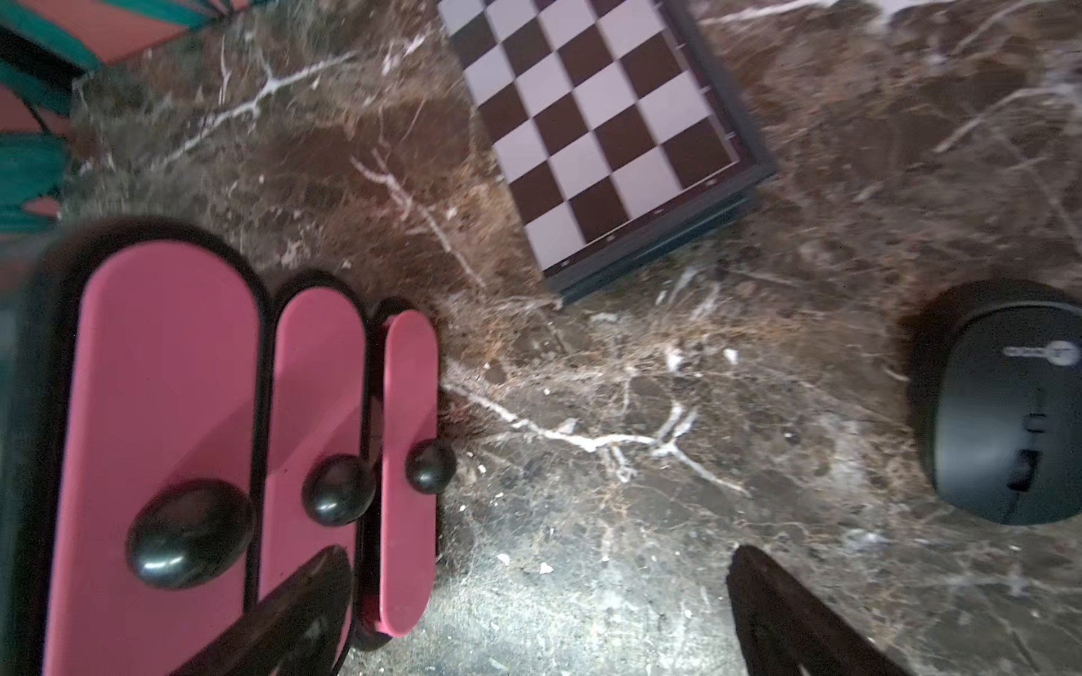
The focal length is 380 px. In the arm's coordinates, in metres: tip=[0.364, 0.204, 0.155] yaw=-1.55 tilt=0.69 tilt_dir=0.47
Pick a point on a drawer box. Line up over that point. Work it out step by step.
Drawer box: pixel (165, 410)
Going straight down, the gripper lands at: (616, 473)
Error right in the image ≈ -0.124 m
Error up in the image ≈ 0.034 m
Image right, in the arm's axes = (cos(yaw), sin(yaw)) = (cos(-1.55), sin(-1.55)) = (0.021, -1.000)
Image up, in the arm's axes = (-sin(yaw), cos(yaw)) = (1.000, 0.021)
Move = error right × image right + error up × image up = -0.124 × (0.021, -1.000) + 0.034 × (1.000, 0.021) = (0.031, 0.125) m
Target = tip + move = (0.364, 0.204) + (0.031, 0.125) = (0.395, 0.329) m
Length of the move = √(0.031² + 0.125²) = 0.129 m
Lined up before moving (within 0.02 m)? 0.129 ≥ 0.02, so no
